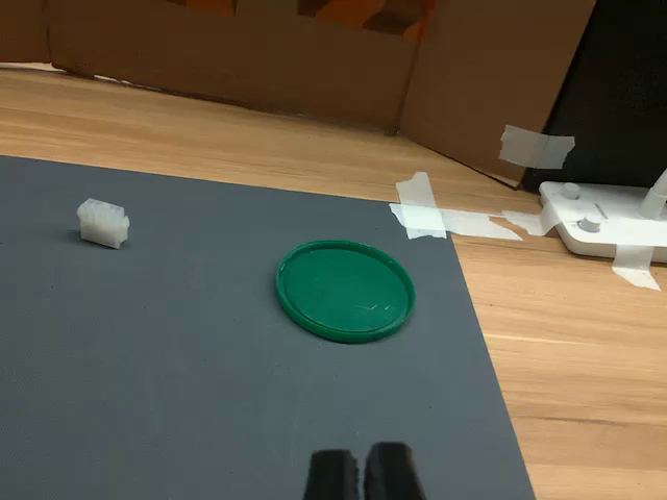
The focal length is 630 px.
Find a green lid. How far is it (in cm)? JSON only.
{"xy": [346, 290], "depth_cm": 39.6}
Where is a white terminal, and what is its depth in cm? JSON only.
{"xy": [104, 223], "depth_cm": 38.4}
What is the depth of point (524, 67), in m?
0.497
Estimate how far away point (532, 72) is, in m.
0.495
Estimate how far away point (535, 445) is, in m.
0.332
